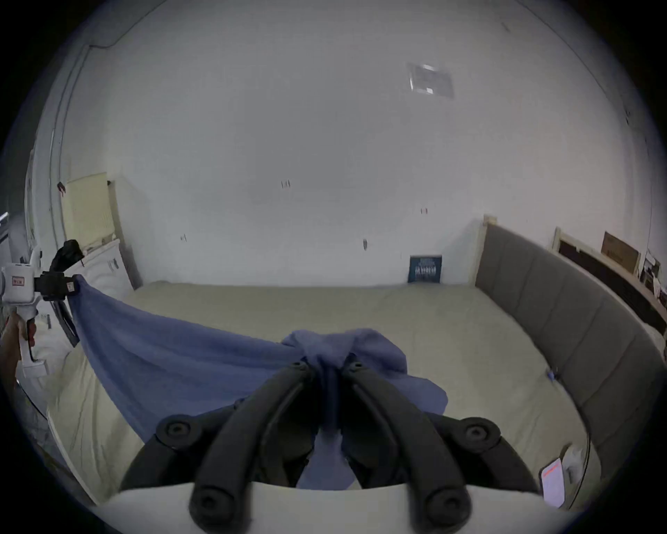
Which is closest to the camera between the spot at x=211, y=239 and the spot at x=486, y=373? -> spot at x=486, y=373
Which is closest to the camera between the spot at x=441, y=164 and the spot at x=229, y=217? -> spot at x=441, y=164
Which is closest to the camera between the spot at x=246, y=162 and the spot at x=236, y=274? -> spot at x=246, y=162
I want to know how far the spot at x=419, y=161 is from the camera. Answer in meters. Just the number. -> 0.72
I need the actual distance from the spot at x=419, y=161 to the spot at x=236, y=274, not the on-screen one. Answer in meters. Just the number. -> 1.03
